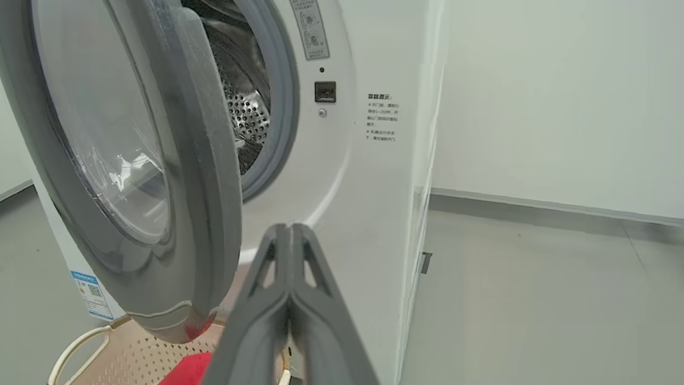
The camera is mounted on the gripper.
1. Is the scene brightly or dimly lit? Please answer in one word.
Brightly
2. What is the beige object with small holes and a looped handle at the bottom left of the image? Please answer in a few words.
A laundry basket
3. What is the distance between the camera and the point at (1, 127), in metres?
0.977
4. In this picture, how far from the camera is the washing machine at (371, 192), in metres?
0.436
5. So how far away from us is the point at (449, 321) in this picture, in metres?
0.768
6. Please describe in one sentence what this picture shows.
A grey gripper is positioned in front of a white front-loading washing machine with its round door open, above a beige perforated basket containing a red item, in a room with a grey floor and white walls.
